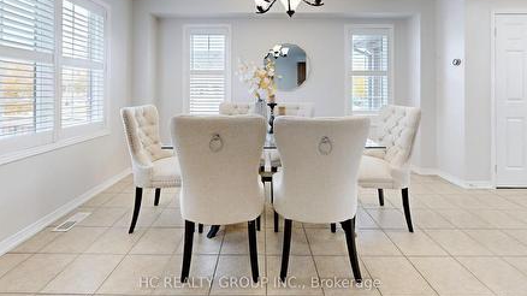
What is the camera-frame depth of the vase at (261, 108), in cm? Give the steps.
Edge pixels: (261, 98), (261, 116)
Actual size across the view ≈ 17.5 cm
Size in pixels = 116 − 98 = 18 px
Focal length ≈ 300 px
Distance from the camera = focal length × actual size / size in pixels = 300 × 17.5 / 18 = 291.7 cm
